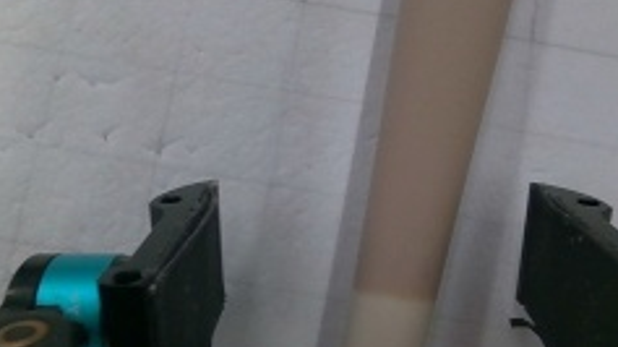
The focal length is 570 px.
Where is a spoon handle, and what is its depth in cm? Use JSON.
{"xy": [431, 144], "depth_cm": 9.4}
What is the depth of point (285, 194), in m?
0.11
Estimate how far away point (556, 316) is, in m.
0.08
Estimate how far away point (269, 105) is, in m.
0.11
